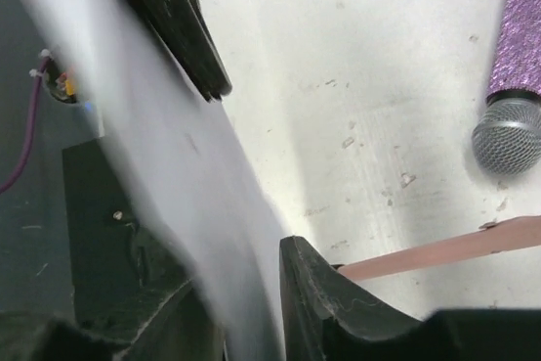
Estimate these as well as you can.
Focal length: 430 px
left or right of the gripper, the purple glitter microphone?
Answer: Right.
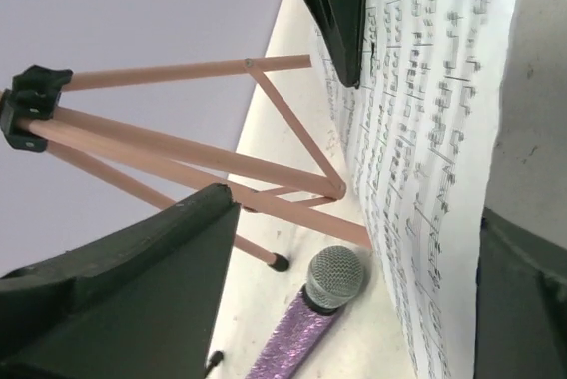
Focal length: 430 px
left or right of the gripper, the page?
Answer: Right.
